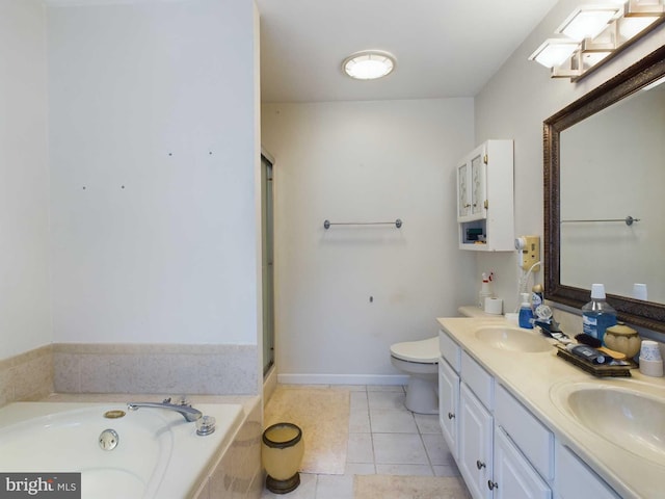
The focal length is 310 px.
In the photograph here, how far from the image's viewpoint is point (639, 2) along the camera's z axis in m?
1.06

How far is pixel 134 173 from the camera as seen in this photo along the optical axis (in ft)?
5.16

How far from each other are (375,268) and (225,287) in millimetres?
1406

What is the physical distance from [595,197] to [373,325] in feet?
5.83

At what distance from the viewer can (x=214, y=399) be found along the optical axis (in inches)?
59.5

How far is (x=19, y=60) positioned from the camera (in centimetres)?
144

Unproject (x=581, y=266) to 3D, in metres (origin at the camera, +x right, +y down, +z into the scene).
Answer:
(1.12, 0.08, 1.39)

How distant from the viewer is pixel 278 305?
267 cm

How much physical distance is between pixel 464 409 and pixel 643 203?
108 cm

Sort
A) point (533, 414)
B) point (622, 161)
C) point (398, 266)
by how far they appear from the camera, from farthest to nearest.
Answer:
point (398, 266)
point (622, 161)
point (533, 414)

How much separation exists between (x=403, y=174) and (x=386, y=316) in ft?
4.00

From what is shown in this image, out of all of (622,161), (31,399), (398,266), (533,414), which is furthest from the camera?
(398,266)

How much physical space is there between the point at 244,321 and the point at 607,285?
1603 mm

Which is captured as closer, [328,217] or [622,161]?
[622,161]

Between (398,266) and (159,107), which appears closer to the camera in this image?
(159,107)

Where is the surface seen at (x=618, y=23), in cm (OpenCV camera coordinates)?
(109, -86, 118)

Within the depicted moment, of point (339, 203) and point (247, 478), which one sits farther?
point (339, 203)

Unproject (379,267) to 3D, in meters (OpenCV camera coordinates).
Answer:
(0.40, 0.16, 2.64)

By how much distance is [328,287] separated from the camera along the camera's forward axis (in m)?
2.66

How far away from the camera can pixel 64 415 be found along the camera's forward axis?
1310 millimetres

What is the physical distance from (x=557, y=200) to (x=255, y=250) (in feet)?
5.00

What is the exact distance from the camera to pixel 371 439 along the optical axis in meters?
1.95

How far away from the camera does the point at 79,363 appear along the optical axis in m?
1.59
